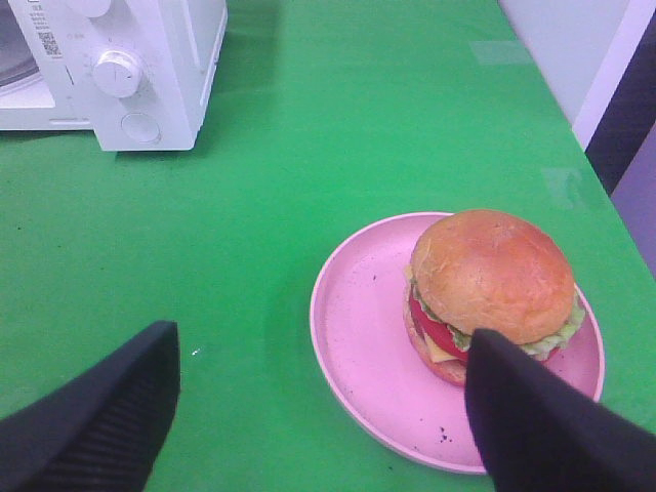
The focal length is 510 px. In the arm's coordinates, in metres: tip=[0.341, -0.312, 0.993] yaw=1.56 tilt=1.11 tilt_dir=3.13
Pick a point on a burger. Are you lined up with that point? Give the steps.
Burger: at (492, 277)
Going straight down, the gripper lands: below the picture
Offset right in the picture ≈ 0.099 m
Offset up in the picture ≈ 0.121 m
Picture right, in the arm's axes = (cos(yaw), sin(yaw)) = (cos(1.56), sin(1.56)) = (0.011, 1.000)
Picture up, in the arm's axes = (-sin(yaw), cos(yaw)) = (-1.000, 0.011)
Move = offset right × picture right + offset up × picture up = 0.099 × (0.011, 1.000) + 0.121 × (-1.000, 0.011) = (-0.120, 0.100) m
New position = tip + move = (0.341, -0.312) + (-0.120, 0.100) = (0.221, -0.212) m
Length of the move = √((-0.120)² + 0.100²) = 0.156 m
Lined up (within 0.02 m)? 0.156 ≥ 0.02, so no
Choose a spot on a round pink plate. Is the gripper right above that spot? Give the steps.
Round pink plate: at (359, 338)
Going straight down, the gripper lands: below the picture
Offset right in the picture ≈ 0.029 m
Offset up in the picture ≈ 0.144 m
Picture right, in the arm's axes = (cos(yaw), sin(yaw)) = (cos(1.56), sin(1.56)) = (0.011, 1.000)
Picture up, in the arm's axes = (-sin(yaw), cos(yaw)) = (-1.000, 0.011)
Move = offset right × picture right + offset up × picture up = 0.029 × (0.011, 1.000) + 0.144 × (-1.000, 0.011) = (-0.144, 0.031) m
New position = tip + move = (0.341, -0.312) + (-0.144, 0.031) = (0.197, -0.281) m
Length of the move = √((-0.144)² + 0.031²) = 0.147 m
Lined up (within 0.02 m)? 0.147 ≥ 0.02, so no
